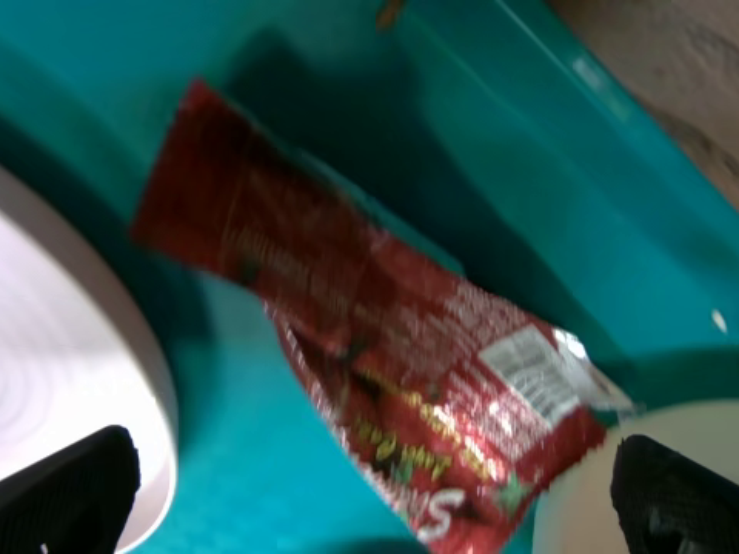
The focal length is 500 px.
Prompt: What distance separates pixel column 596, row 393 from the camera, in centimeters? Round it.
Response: Maybe 13 centimeters.

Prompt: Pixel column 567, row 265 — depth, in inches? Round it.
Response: That's 5 inches.

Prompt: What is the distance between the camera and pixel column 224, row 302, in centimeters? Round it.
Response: Its depth is about 14 centimeters.

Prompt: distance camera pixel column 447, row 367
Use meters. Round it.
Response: It's about 0.12 meters away.

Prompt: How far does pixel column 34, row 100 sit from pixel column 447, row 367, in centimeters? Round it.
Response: 11 centimeters

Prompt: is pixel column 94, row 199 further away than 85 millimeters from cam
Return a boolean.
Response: true

